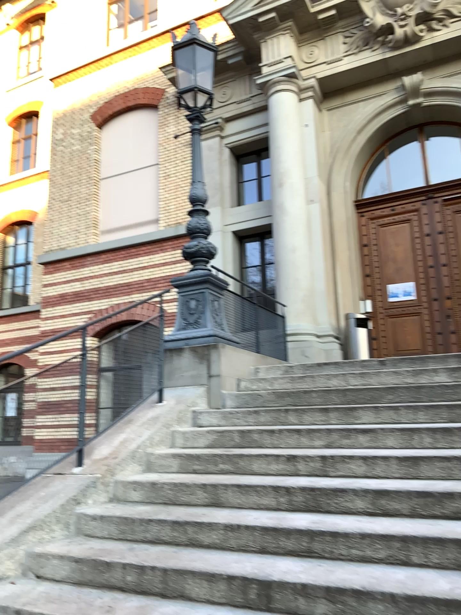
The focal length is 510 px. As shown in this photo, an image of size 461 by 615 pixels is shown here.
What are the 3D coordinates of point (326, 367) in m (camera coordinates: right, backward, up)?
(0.95, -4.98, -0.65)

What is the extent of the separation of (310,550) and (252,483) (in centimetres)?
71

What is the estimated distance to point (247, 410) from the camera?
414 centimetres

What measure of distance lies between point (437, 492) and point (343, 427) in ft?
3.23

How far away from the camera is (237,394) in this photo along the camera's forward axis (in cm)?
455

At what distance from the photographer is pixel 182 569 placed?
7.85ft

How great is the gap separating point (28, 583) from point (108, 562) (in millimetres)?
404

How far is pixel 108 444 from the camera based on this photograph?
146 inches

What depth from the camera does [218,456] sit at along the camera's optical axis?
3.45m

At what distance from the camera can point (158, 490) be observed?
127 inches

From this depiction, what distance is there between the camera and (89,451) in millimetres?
3596

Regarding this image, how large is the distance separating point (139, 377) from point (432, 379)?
2321 millimetres

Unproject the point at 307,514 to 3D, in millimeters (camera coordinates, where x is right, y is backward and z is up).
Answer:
(415, -2730, -1137)

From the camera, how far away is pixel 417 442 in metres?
3.17

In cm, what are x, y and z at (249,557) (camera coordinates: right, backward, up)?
(10, -244, -122)

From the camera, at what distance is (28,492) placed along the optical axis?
315 centimetres

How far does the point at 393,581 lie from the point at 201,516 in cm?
110
